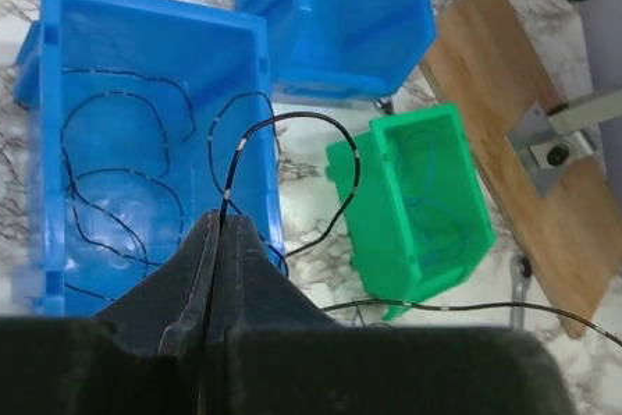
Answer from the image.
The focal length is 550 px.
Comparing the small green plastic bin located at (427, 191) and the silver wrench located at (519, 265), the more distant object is the silver wrench.
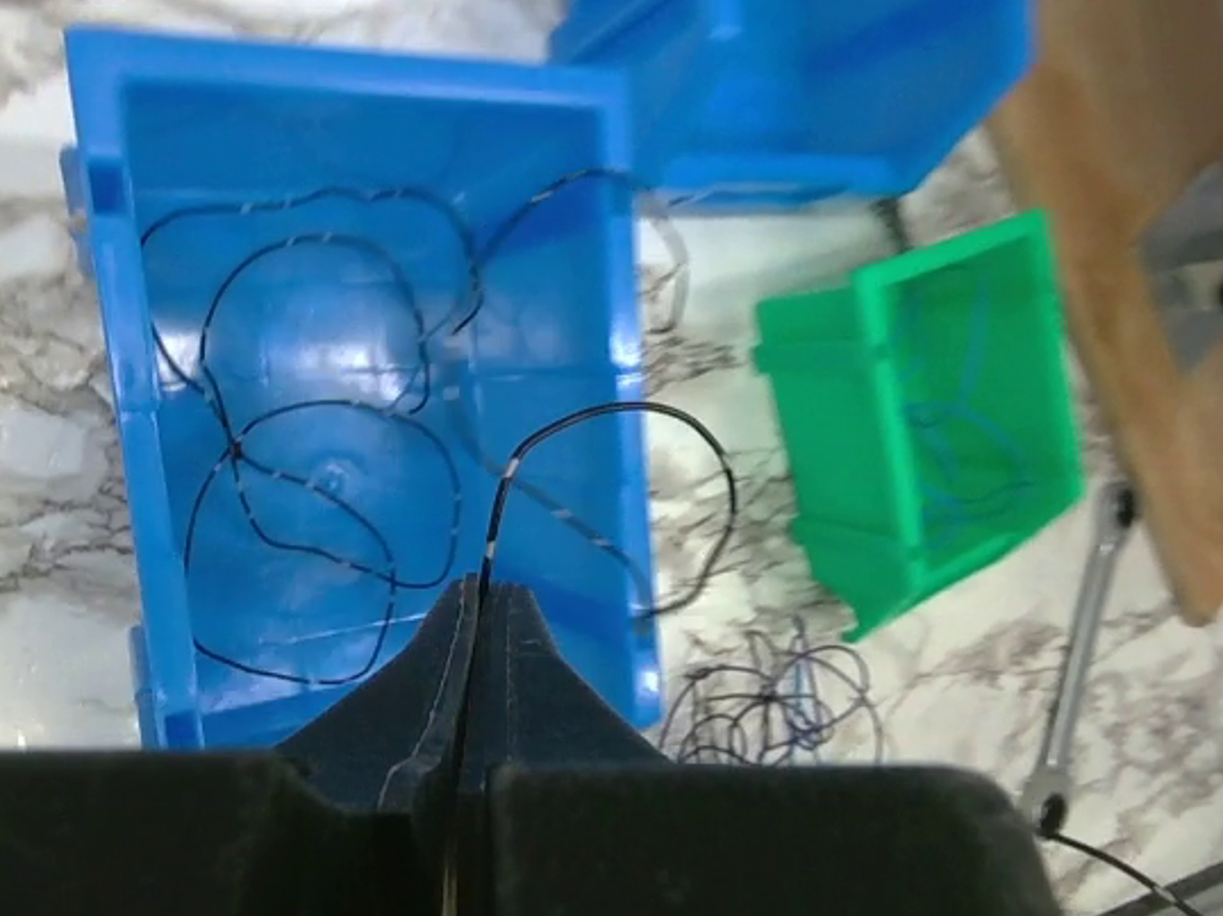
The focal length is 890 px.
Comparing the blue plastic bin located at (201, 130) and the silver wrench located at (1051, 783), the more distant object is the silver wrench.
